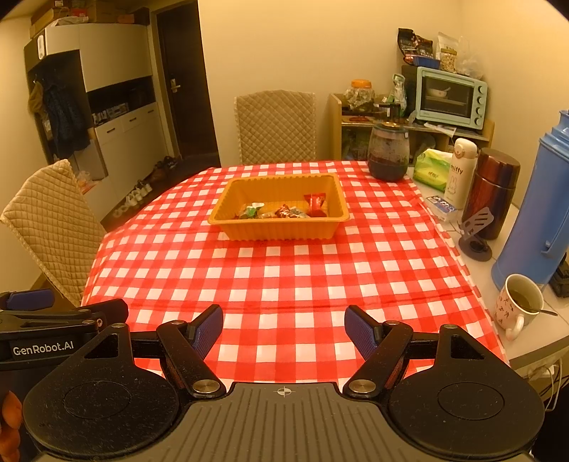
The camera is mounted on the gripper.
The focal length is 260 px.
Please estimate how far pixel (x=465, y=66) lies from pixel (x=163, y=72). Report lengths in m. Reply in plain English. Just about 3.22 m.
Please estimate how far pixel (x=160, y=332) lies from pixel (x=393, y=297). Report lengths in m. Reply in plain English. Just about 0.40 m.
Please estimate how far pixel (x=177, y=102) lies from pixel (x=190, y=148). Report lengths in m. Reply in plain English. Just about 0.67 m.
